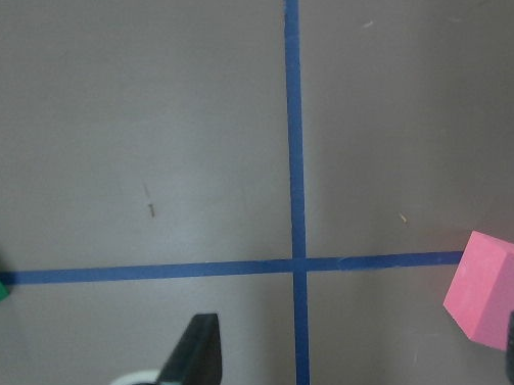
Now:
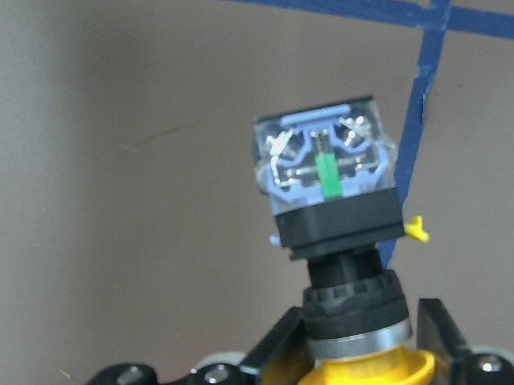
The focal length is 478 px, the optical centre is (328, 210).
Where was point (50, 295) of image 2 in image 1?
[396, 144]
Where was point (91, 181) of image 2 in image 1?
[430, 48]
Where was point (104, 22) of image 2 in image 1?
out of view
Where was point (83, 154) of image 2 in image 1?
[426, 29]
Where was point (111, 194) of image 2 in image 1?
[442, 56]
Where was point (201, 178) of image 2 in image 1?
[501, 37]
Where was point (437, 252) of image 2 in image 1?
out of view
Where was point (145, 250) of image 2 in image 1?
[463, 99]
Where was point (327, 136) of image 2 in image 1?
out of view
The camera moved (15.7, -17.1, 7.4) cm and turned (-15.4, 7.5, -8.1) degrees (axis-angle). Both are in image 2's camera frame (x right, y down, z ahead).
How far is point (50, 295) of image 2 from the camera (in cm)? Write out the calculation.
In image 1: (396, 144)
Lens distortion: small
Corrected for the turn = (396, 144) rotated by (15.4, -7.5, 8.1) degrees = (354, 13)
Shift in x = 354 - 50 = 304 px
Pixels from centre = 354 - 328 = 26 px
Depth = (focal length × move right - pixels from centre × move ahead) / shift = (478 × 15.7 - 26 × 7.4) / 304 = (7504.6 - 192.4) / 304 = 7312.2 / 304 = 24.1 cm
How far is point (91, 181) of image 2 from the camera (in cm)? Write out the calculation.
In image 1: (430, 48)
Lens distortion: small
Corrected for the turn = (430, 48) rotated by (15.4, -7.5, 8.1) degrees = (409, -93)
Shift in x = 409 - 91 = 318 px
Pixels from centre = 409 - 328 = 81 px
Depth = (focal length × move right - pixels from centre × move ahead) / shift = (478 × 15.7 - 81 × 7.4) / 318 = (7504.6 - 599.4) / 318 = 6905.2 / 318 = 21.7 cm
